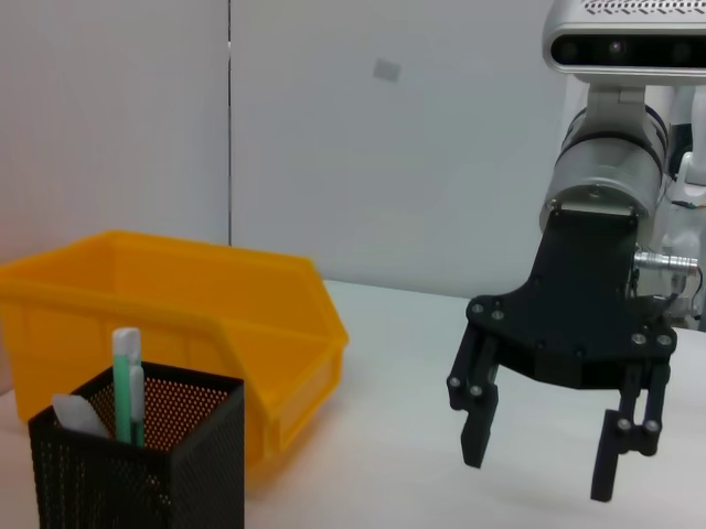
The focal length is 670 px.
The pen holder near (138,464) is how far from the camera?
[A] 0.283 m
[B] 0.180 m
A
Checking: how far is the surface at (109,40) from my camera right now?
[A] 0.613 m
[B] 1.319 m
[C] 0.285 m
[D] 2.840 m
A
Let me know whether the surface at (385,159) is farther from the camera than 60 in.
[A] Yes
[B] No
B
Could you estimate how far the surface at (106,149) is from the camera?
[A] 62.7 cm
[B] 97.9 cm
A
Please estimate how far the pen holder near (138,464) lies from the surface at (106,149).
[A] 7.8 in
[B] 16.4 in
B
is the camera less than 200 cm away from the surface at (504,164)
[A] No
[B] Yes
B
